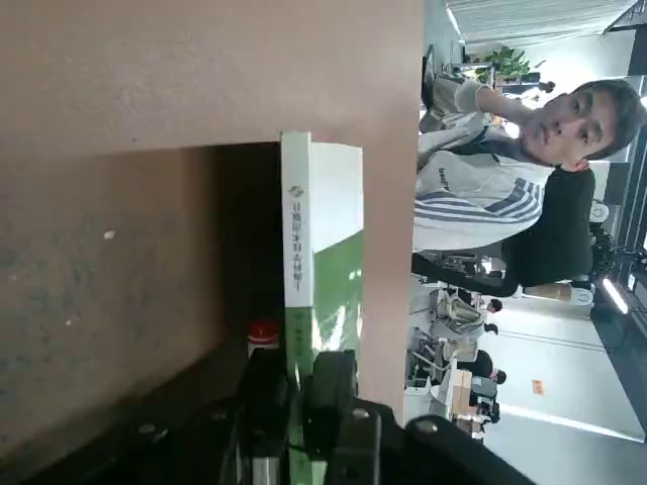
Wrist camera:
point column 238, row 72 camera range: 16.7 cm
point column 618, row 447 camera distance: 417.7 cm
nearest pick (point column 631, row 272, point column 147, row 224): Point column 147, row 224
